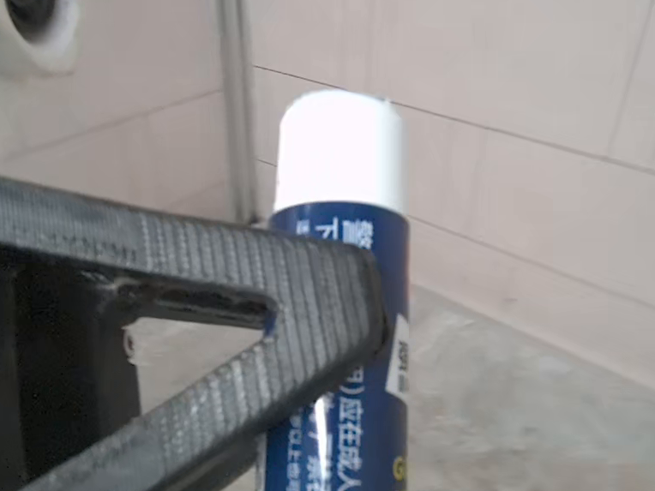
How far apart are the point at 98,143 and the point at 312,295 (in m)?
0.658

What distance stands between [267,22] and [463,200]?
0.325 metres

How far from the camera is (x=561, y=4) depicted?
1.746 feet

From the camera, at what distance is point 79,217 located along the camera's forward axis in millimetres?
88

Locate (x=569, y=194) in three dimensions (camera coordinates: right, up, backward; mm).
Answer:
(243, 43, -583)

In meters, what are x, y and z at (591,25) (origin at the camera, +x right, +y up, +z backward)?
(0.230, 0.175, -0.521)

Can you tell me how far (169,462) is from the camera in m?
0.079

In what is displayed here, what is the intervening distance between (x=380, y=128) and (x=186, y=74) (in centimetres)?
69.5

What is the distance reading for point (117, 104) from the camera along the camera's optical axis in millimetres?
686

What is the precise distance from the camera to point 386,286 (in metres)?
0.094

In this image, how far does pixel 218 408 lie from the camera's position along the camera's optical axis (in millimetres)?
81

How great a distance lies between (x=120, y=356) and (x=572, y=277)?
0.572 m

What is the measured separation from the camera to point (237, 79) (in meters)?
0.790

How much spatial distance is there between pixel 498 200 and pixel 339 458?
0.585 metres

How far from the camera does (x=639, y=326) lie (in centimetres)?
58.4

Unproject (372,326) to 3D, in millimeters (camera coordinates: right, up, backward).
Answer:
(7, -12, -85)

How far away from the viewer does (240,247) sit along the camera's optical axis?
88 mm
